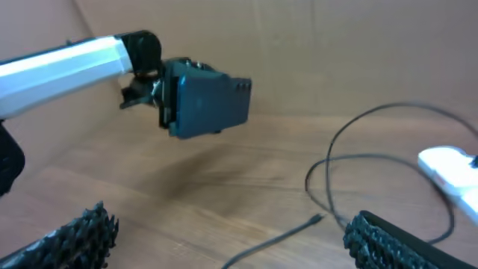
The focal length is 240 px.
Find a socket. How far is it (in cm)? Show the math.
Location: (448, 166)
Opposite edges: (445, 192), (472, 166)
Apparent size = sqrt((472 - 445)^2 + (192 - 166)^2) = 37 px
Real size ≈ 5.4 cm
Distance from the camera = focal length * real size / apparent size = 240 * 5.4 / 37 = 35.0 cm
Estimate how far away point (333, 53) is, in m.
0.570
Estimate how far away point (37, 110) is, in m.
0.854
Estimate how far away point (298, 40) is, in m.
0.590
